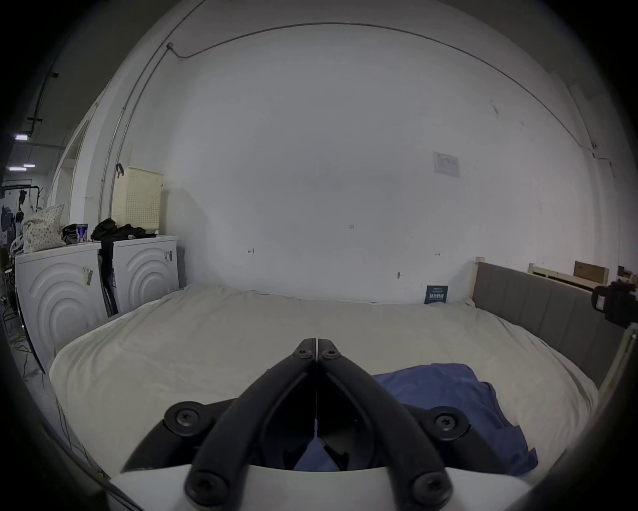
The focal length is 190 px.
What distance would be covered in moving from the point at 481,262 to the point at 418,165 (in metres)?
0.787

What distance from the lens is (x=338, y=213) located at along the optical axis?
114.9cm

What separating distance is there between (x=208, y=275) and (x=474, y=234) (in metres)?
2.008

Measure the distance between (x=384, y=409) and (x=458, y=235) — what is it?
1.417m

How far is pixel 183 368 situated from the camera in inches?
15.73

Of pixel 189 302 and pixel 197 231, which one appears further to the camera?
pixel 197 231

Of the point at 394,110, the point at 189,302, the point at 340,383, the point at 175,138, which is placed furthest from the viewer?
the point at 175,138

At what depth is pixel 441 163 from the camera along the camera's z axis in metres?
1.037

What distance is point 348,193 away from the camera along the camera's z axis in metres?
1.129

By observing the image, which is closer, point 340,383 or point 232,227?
point 340,383

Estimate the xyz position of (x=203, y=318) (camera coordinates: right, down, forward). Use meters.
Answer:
(-0.517, 0.276, 0.717)

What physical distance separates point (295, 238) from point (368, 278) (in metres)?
0.530

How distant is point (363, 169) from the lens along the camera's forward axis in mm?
1101

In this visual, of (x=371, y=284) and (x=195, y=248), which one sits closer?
(x=371, y=284)

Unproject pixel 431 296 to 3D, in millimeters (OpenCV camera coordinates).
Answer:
(774, 275, 1148)

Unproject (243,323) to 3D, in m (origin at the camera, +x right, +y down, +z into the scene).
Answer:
(-0.329, 0.288, 0.745)

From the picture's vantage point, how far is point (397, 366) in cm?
51.4

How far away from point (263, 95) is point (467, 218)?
177.9 cm

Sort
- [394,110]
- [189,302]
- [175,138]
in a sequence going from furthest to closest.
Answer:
[175,138] > [394,110] > [189,302]

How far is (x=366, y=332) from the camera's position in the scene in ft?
2.465

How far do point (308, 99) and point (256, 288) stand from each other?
4.623 feet

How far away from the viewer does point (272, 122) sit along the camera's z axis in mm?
1108

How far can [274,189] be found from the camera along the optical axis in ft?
3.831
